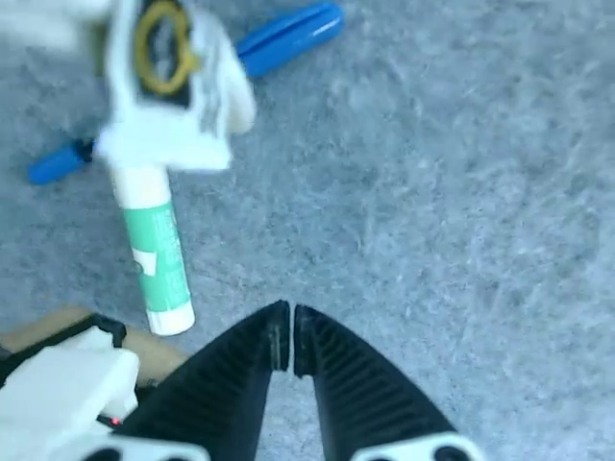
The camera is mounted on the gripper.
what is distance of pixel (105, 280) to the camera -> Somewhere near 204 millimetres.
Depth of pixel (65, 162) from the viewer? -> The depth is 181 millimetres.
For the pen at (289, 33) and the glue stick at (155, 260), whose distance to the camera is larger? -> The farther one is the glue stick.
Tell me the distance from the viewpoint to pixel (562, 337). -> Estimated at 207 millimetres.
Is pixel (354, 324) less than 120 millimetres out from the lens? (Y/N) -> N
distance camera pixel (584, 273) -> 194 millimetres or so.
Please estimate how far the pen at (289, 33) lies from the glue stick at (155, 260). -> I get 111 millimetres.
